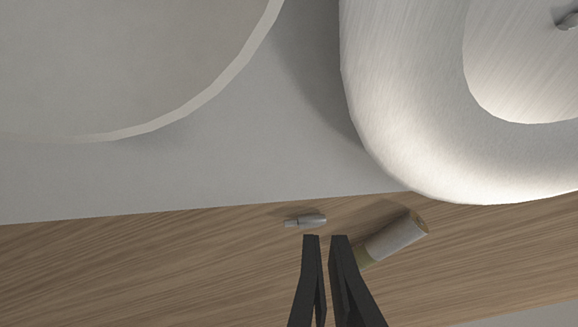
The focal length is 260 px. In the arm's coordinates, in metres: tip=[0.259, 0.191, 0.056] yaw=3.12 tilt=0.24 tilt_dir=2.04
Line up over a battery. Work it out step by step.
Battery: pixel (390, 239)
Spot straight below the gripper: (309, 184)
Error right in the picture ~ 0.065 m
Error up in the picture ~ -0.055 m
Picture right, in the arm's axes = (cos(yaw), sin(yaw)) = (cos(3.12), sin(3.12)) = (-1.000, 0.022)
Picture up, in the arm's axes = (-sin(yaw), cos(yaw)) = (-0.022, -1.000)
Move = error right * picture right + error up * picture up = 0.065 * (-1.000, 0.022) + (-0.055) * (-0.022, -1.000) = (-0.064, 0.056) m
Target = tip + move = (0.259, 0.191) + (-0.064, 0.056) = (0.195, 0.247) m
Distance to move = sqrt((-0.064)**2 + 0.056**2) = 0.085 m
Lined up already (within 0.02 m)? 0.085 >= 0.02, so no
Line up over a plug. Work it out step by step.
Plug: pixel (307, 221)
Spot straight below the gripper: (309, 184)
Error right in the picture ~ -0.001 m
Error up in the picture ~ -0.031 m
Picture right, in the arm's axes = (cos(yaw), sin(yaw)) = (cos(3.12), sin(3.12)) = (-1.000, 0.022)
Picture up, in the arm's axes = (-sin(yaw), cos(yaw)) = (-0.022, -1.000)
Move = error right * picture right + error up * picture up = -0.001 * (-1.000, 0.022) + (-0.031) * (-0.022, -1.000) = (0.002, 0.031) m
Target = tip + move = (0.259, 0.191) + (0.002, 0.031) = (0.261, 0.222) m
Distance to move = sqrt(0.002**2 + 0.031**2) = 0.031 m
Lined up already (within 0.02 m)? 0.031 >= 0.02, so no
